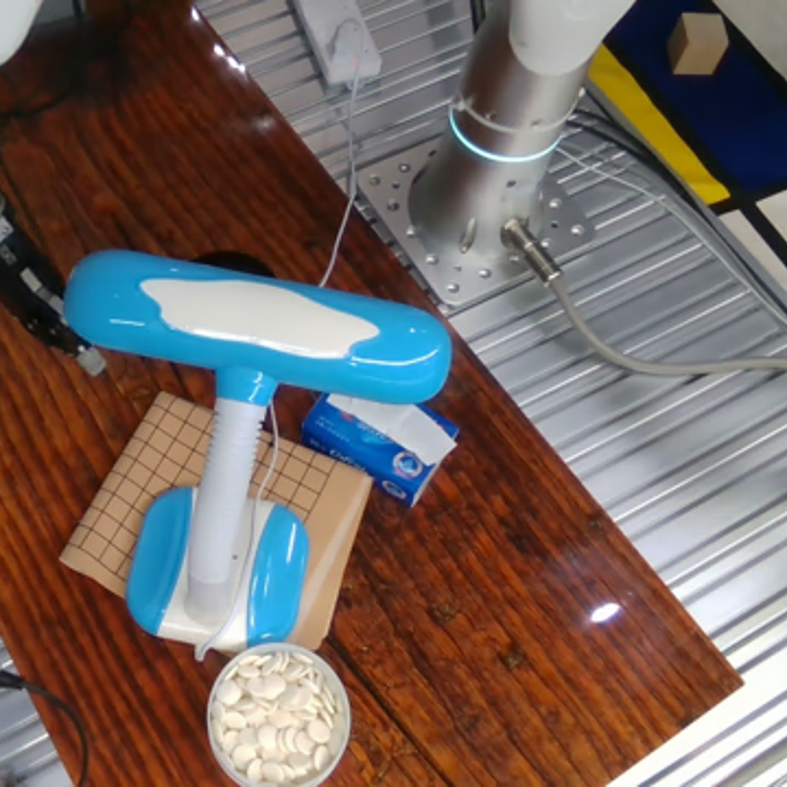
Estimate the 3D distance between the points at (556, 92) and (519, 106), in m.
0.037
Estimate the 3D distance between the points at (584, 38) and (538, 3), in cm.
7.2
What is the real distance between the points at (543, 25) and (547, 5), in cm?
2.3
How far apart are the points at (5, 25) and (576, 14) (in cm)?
52.4
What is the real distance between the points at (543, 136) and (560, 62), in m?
0.103
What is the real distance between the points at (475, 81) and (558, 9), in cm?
14.2
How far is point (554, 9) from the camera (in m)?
0.890
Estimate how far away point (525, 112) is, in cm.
101.0
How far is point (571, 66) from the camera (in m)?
0.962
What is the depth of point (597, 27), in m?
0.918
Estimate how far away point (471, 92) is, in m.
1.038
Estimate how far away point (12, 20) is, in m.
0.647
